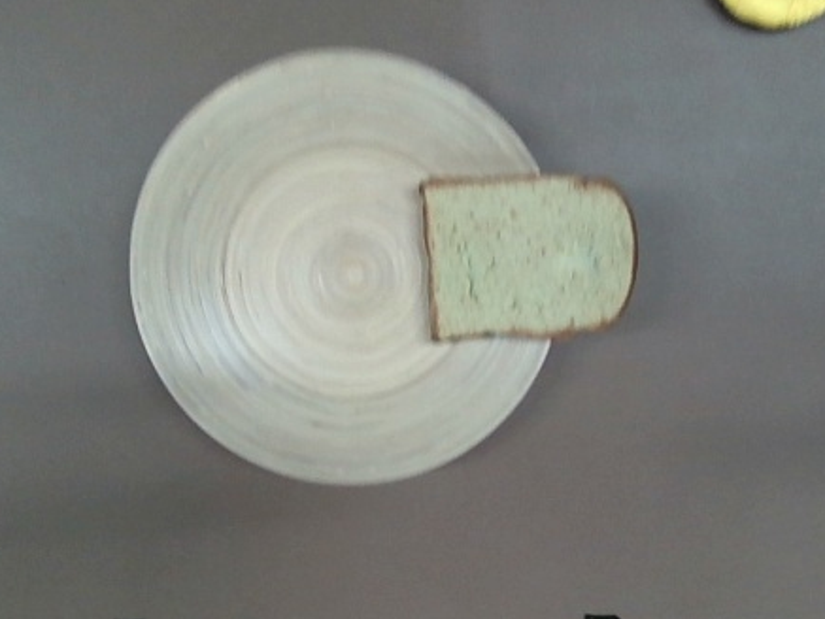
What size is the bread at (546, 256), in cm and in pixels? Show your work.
Actual size ≈ 13.8 cm
Opposite edges: (430, 260), (635, 253)
Size in the image = √((635 − 430)² + (260 − 253)²) = 205 px
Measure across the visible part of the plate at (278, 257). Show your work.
Actual size ≈ 30.6 cm
Opposite edges: (320, 52), (352, 483)
Size in the image = √((352 − 320)² + (483 − 52)²) = 432 px
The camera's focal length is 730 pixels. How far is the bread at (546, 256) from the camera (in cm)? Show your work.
Depth = focal length × actual size ÷ size in the image = 730 × 13.8 ÷ 205 = 49.1 cm
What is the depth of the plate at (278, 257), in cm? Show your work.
Depth = focal length × actual size ÷ size in the image = 730 × 30.6 ÷ 432 = 51.7 cm
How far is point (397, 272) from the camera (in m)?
0.539
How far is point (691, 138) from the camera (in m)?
0.533
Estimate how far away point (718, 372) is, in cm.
56.0
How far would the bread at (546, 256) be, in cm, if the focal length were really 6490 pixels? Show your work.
Depth = focal length × actual size ÷ size in the image = 6490 × 13.8 ÷ 205 = 436.9 cm
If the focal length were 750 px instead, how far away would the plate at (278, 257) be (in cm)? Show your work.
Depth = focal length × actual size ÷ size in the image = 750 × 30.6 ÷ 432 = 53.1 cm
